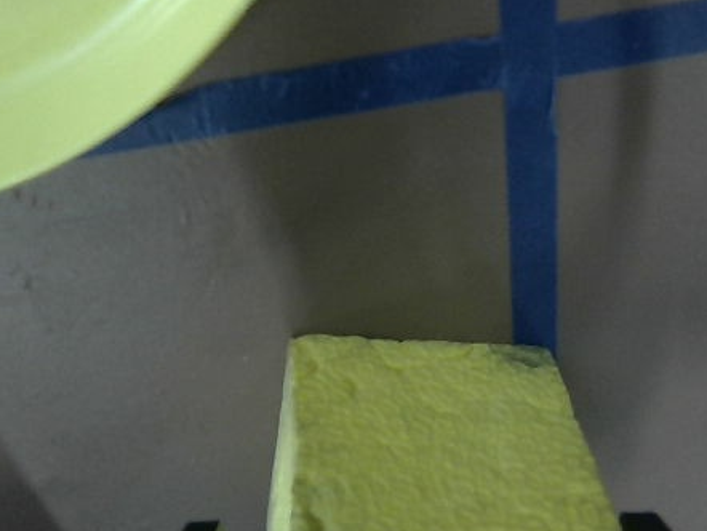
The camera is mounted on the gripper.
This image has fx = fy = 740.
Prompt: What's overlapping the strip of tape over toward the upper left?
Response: A yellow object with a curved rim

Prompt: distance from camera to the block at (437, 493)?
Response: 12.9 cm or so.

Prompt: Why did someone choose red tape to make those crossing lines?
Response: The tape is actually blue, and the photo doesn't show why it was chosen.

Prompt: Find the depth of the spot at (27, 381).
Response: 16.6 cm from the camera.

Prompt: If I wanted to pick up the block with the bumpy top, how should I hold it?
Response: Grip it gently by two opposite sides, since it looks soft and could get squashed or dented.

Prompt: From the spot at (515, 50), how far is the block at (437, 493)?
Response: Approximately 8.0 cm.

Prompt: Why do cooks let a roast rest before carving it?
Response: Resting helps the meat hold on to its juices, so less runs out when it's cut.

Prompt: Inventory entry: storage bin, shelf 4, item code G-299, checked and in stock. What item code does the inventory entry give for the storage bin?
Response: The item code given is G-299.

